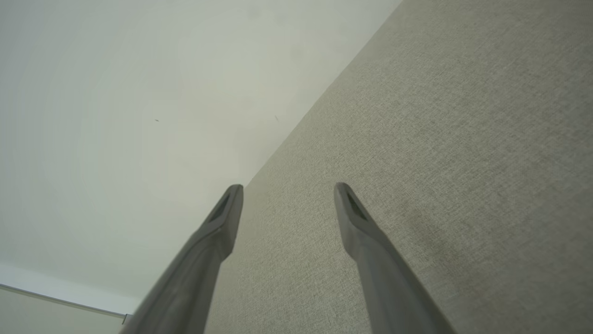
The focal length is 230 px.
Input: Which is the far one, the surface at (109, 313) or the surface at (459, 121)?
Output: the surface at (109, 313)
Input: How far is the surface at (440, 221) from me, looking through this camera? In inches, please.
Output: 5.8 in
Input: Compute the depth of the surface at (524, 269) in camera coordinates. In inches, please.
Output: 4.3 in
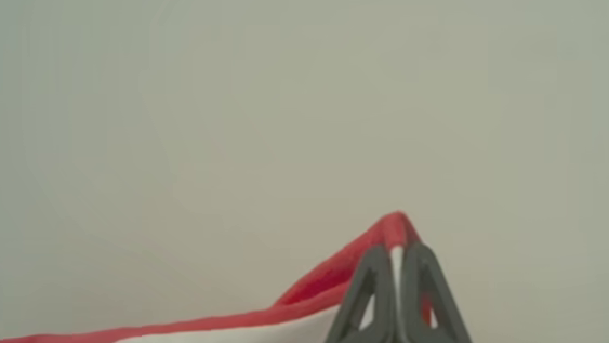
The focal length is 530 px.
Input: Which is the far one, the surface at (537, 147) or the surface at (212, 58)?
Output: the surface at (212, 58)
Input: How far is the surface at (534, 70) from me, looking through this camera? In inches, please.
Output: 12.3 in
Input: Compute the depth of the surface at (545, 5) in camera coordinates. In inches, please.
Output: 12.1 in
